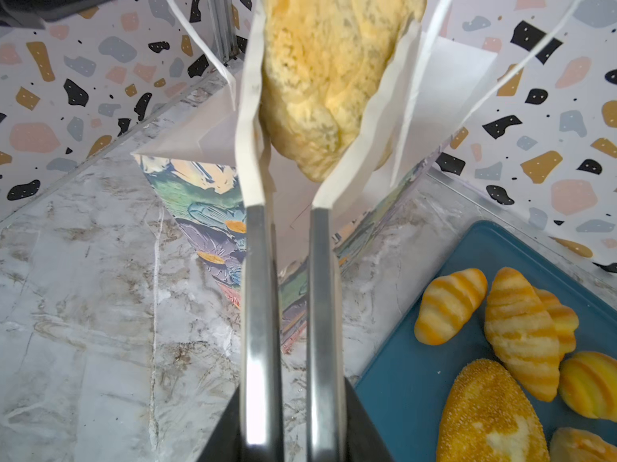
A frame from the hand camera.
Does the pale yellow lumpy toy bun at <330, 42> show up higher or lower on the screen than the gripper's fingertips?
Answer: The pale yellow lumpy toy bun at <330, 42> is higher in the shot.
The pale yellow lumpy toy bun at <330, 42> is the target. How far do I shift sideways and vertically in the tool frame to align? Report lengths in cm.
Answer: Move 2 centimetres right and 10 centimetres up.
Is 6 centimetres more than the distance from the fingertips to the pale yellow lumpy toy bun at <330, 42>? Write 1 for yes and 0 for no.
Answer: 0
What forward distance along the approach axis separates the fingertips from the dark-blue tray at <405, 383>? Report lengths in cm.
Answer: The dark-blue tray at <405, 383> is 16 centimetres ahead.
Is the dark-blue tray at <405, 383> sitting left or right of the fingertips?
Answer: Going by the photo, right.
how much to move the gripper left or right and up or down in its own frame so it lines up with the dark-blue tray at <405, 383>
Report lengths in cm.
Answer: Move 14 centimetres right and 22 centimetres down.
